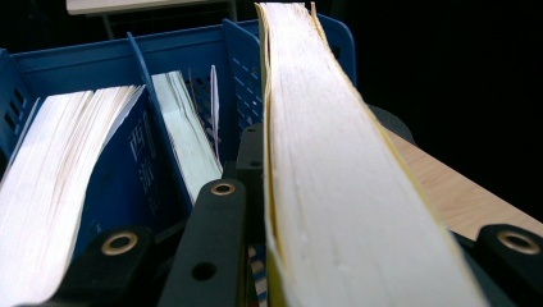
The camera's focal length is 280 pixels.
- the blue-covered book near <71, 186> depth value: 13 cm
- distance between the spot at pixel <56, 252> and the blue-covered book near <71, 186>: 4 cm
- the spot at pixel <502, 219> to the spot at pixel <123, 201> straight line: 51 cm
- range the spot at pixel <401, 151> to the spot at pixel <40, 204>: 55 cm
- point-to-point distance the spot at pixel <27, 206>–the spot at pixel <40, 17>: 145 cm
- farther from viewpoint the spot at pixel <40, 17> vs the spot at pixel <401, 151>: The spot at pixel <40, 17>
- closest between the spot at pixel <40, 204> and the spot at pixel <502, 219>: The spot at pixel <40, 204>
